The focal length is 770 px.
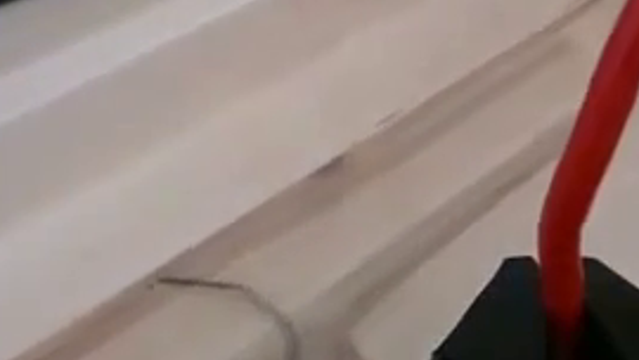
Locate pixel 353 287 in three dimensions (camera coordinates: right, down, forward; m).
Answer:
(0.014, 0.042, 0.306)

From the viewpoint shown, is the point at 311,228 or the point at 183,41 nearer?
the point at 311,228

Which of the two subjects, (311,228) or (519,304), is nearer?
(519,304)

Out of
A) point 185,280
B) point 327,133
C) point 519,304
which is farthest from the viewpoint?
point 327,133

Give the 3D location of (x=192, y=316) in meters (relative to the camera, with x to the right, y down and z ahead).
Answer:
(-0.045, 0.050, 0.299)

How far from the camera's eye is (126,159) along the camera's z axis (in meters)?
0.327

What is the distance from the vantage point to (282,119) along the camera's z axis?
0.339 meters

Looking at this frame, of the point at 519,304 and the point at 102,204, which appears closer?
the point at 519,304

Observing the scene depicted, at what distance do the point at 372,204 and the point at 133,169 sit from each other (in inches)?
3.80

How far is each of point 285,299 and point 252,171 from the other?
0.057m

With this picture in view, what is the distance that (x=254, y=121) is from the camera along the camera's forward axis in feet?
1.107

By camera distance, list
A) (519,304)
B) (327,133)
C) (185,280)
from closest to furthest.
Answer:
1. (519,304)
2. (185,280)
3. (327,133)

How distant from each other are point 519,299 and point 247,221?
23.6 cm

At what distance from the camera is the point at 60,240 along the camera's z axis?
31.1 centimetres

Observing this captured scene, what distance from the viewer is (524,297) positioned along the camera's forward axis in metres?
0.087

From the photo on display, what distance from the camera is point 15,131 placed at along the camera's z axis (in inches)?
12.99

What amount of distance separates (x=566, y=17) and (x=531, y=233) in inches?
4.90

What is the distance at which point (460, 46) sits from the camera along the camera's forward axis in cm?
36.1

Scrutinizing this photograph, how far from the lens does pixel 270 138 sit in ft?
1.096

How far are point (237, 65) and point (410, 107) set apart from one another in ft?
0.257

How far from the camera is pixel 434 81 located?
0.351m

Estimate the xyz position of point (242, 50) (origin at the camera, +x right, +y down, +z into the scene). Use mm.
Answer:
(-33, -58, 354)

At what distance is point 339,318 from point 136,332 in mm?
73
